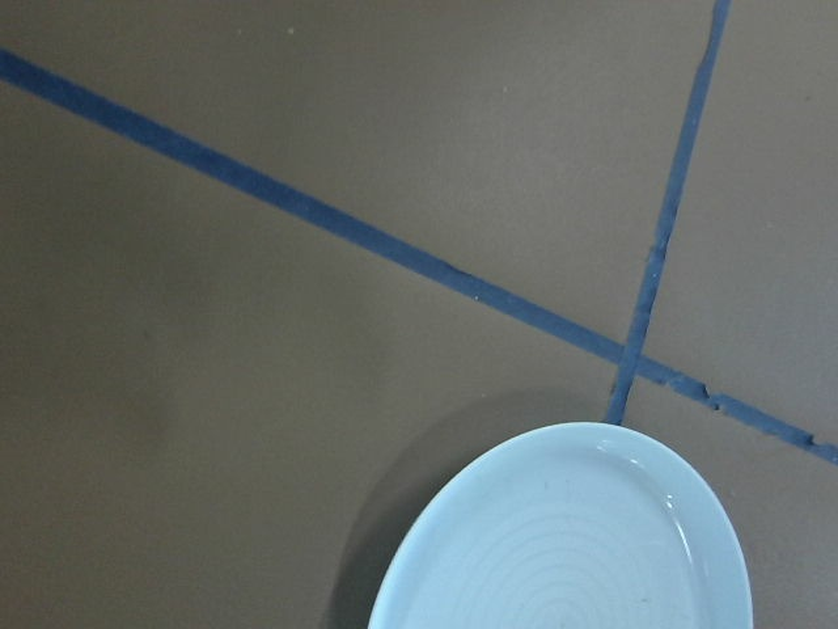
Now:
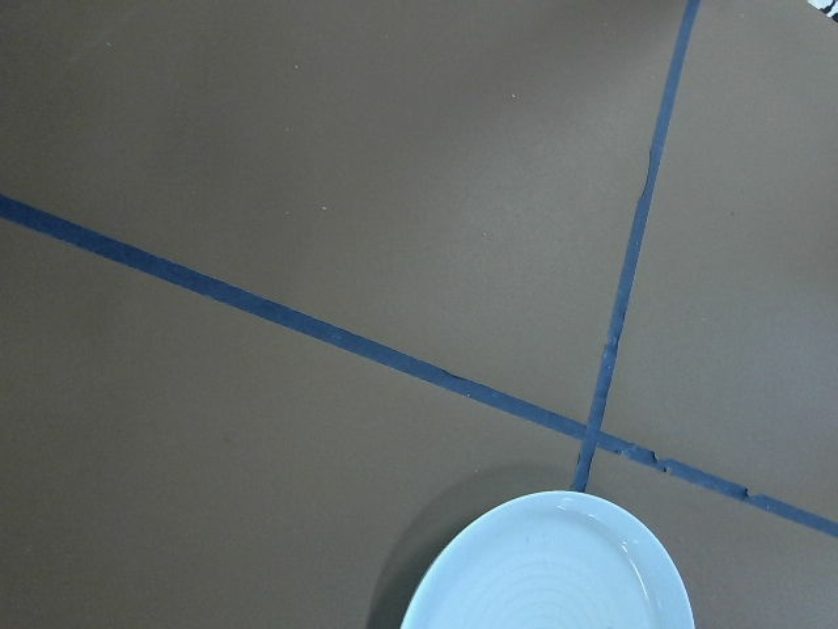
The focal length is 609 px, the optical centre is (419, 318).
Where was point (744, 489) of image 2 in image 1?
[809, 436]
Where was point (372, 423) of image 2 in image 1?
[348, 326]
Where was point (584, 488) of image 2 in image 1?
[619, 423]
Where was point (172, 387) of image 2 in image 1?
[66, 257]
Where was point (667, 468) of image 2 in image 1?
[719, 405]
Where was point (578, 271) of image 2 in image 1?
[621, 151]
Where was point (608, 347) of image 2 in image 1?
[654, 251]
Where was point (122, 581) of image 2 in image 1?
out of view
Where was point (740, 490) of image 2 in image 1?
[804, 437]
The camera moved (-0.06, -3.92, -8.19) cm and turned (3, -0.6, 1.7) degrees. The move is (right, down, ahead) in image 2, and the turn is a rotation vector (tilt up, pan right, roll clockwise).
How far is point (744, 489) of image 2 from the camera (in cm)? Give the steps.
Match in image 1: (809, 436)
Lens distortion: small
Without the rotation = (809, 436) rotated by (-3, 0.6, -1.7) degrees = (826, 458)
Parallax in x = 826 - 744 = 82 px
Pixels from centre = 826 - 419 = 407 px
Depth = (focal length × move right - pixels from centre × move ahead) / parallax = (609 × (-0.06) - 407 × (-8.19)) / 82 = (-36.54 - (-3333.33)) / 82 = 3296.79 / 82 = 40.2 cm
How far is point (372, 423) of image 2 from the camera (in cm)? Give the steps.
Match in image 1: (348, 326)
Lens distortion: small
Without the rotation = (348, 326) rotated by (-3, 0.6, -1.7) degrees = (355, 360)
Parallax in y = 360 - 423 = -63 px
Pixels from centre = 360 - 318 = 42 px
Depth = (focal length × move down - pixels from centre × move ahead) / parallax = (609 × (-3.92) - 42 × (-8.19)) / (-63) = (-2387.28 - (-343.98)) / (-63) = -2043.3 / (-63) = 32.4 cm
